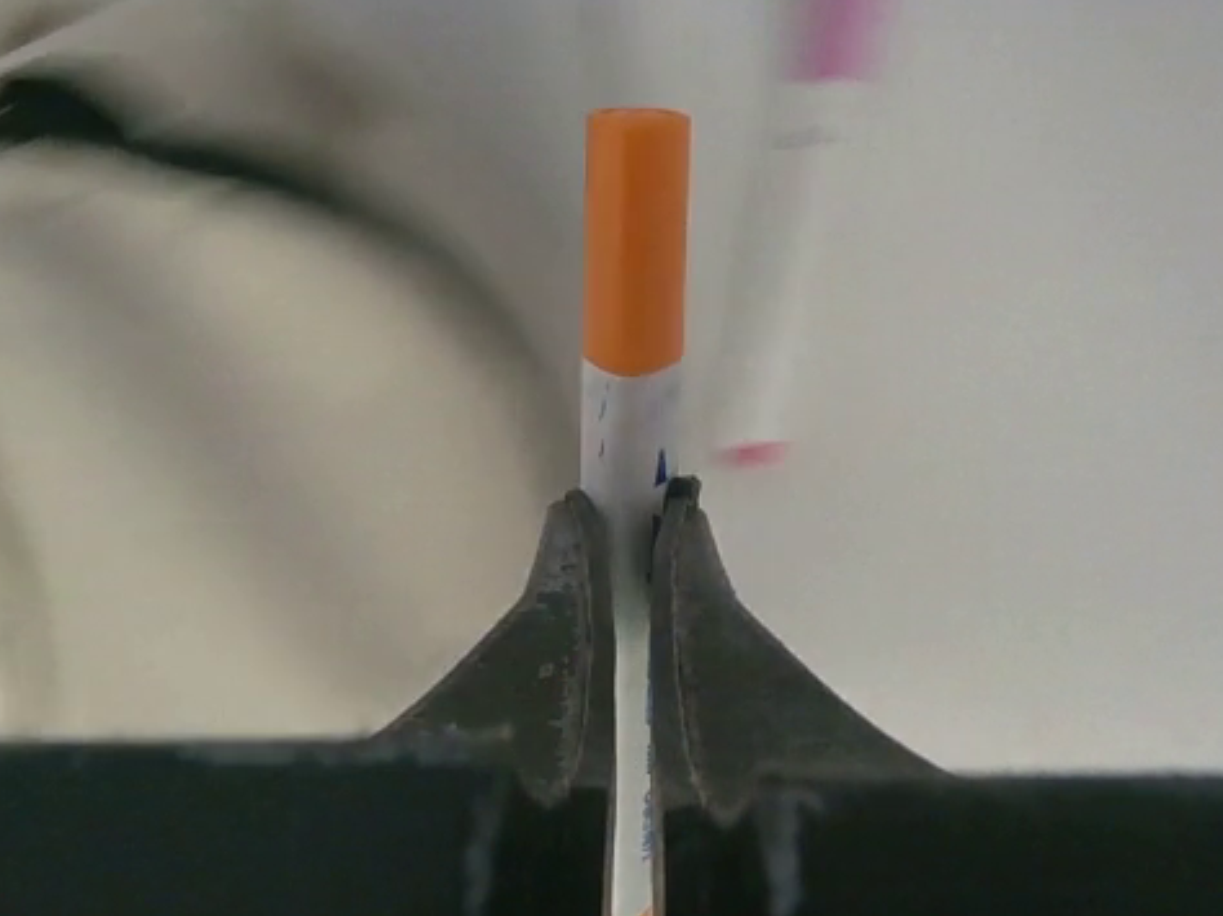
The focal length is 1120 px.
For my lab report, what is the width of the orange cap? about 1.2 centimeters
How far does the pink-capped marker located at (806, 166) sit from the bag located at (63, 372)? about 18.0 centimeters
Length of the orange cap? about 2.9 centimeters
Work out how far the pink-capped marker is from the camera's viewpoint. about 25.8 centimeters
